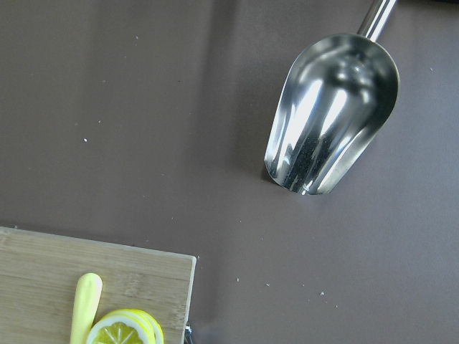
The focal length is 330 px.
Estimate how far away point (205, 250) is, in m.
0.324
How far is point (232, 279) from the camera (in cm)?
32.1
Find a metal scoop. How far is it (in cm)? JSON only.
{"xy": [338, 97], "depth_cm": 31.0}
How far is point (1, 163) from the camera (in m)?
0.340
